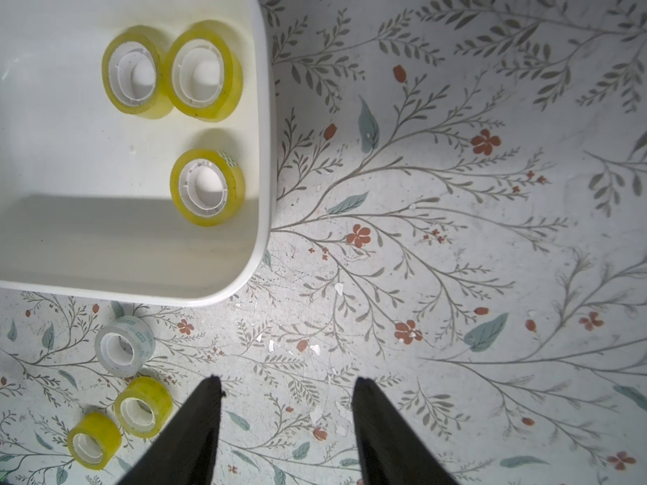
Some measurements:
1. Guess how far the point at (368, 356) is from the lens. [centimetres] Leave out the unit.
21.8
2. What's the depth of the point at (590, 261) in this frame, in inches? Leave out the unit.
7.5
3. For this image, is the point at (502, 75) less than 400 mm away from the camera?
yep
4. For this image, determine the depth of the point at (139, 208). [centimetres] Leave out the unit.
19.9
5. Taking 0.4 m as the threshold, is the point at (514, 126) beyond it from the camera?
nope
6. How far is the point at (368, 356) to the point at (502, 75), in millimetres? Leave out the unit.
191
